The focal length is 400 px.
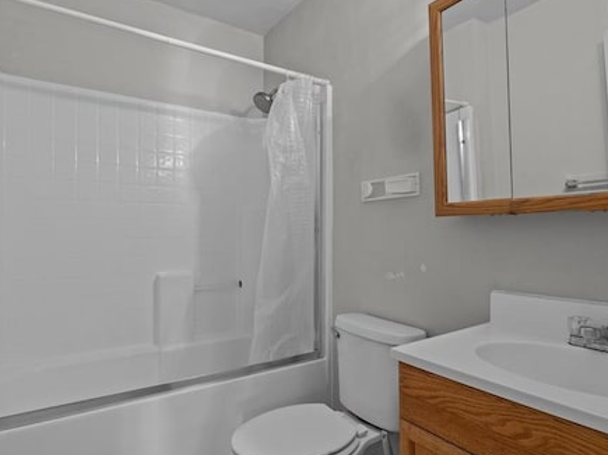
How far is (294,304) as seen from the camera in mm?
1817

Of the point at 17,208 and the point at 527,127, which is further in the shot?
the point at 17,208

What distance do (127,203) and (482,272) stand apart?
169 centimetres

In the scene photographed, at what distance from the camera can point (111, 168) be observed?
2.01 m

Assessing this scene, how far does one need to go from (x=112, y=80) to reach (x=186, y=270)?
1.07 meters

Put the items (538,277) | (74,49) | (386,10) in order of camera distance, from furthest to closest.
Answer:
(74,49) > (386,10) > (538,277)

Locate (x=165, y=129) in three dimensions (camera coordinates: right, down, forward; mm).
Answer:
(-750, -527, 2155)

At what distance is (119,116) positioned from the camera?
2.05m

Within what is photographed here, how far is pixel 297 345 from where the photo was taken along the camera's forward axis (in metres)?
1.82

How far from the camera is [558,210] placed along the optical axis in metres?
1.09

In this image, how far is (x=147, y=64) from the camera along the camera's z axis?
7.17 feet

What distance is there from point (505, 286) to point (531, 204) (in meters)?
0.27

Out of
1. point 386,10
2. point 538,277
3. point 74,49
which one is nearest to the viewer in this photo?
point 538,277

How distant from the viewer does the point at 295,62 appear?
2.30 meters

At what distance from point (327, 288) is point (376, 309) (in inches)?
12.0

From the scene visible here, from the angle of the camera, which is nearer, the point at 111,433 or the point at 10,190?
the point at 111,433

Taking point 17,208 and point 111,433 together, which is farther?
point 17,208

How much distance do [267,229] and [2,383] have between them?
4.35ft

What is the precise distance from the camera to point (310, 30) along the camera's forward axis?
2.17 meters

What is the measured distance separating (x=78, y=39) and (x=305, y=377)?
2.02 m

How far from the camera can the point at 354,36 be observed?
1.86m

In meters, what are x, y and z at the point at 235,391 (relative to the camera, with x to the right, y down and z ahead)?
(-0.28, 0.68, 1.60)

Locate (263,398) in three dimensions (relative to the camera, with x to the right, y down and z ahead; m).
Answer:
(-0.18, 0.74, 1.67)
